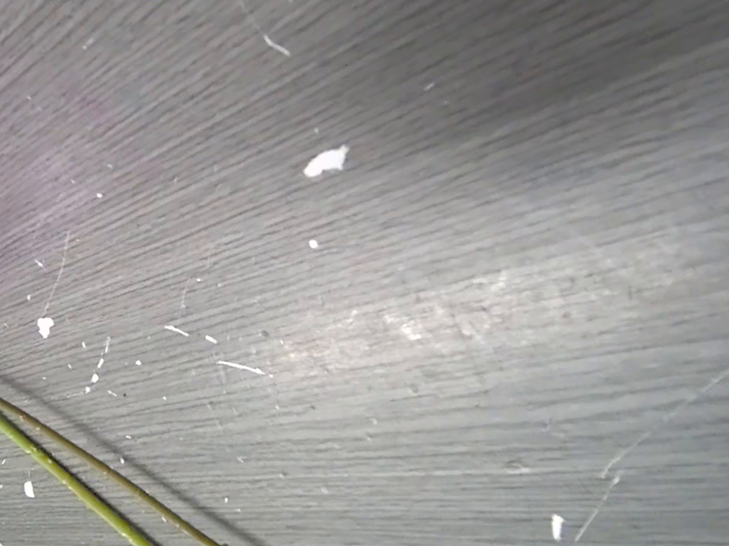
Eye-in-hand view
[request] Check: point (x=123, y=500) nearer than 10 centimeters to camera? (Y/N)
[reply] N
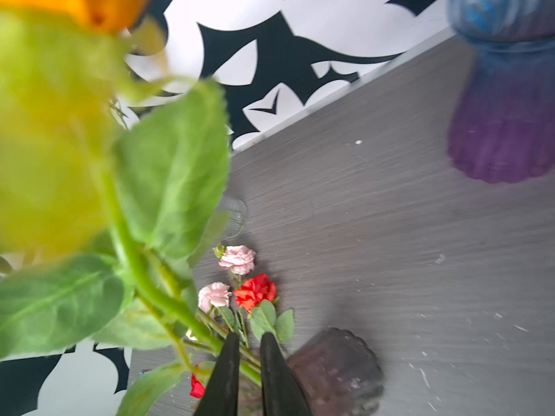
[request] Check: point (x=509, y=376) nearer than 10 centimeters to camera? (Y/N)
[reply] N
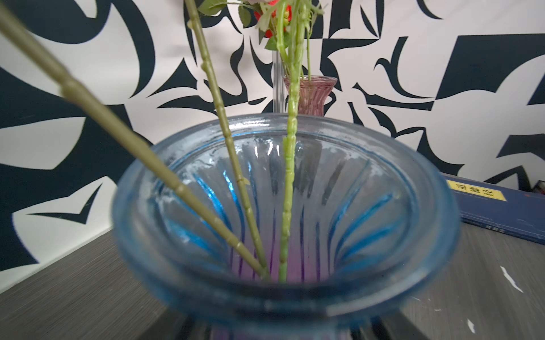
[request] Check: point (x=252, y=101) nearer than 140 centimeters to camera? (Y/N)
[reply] Y
